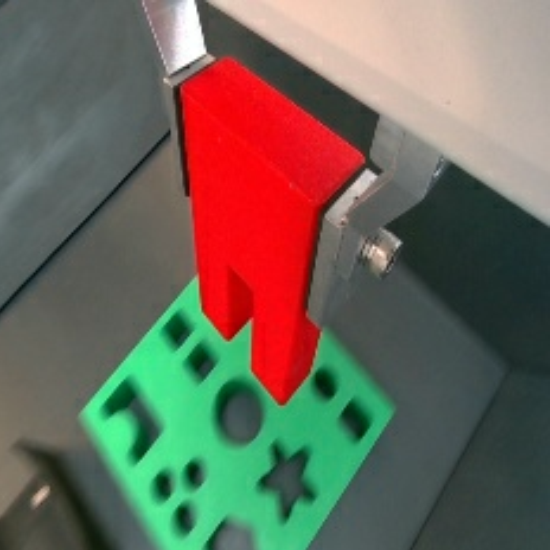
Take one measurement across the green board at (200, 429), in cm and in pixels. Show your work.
True span ≈ 24.0 cm
Opposite edges: (115, 375), (328, 512)
Span in the image = sqrt((328 - 115)^2 + (512 - 375)^2) = 253 px
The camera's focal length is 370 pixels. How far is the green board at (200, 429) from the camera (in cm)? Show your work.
Distance = focal length * true span / span in the image = 370 * 24.0 / 253 = 35.1 cm
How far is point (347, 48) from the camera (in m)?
0.077
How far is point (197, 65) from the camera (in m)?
0.135
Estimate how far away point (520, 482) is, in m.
0.344
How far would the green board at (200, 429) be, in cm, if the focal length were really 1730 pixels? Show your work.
Distance = focal length * true span / span in the image = 1730 * 24.0 / 253 = 164.1 cm
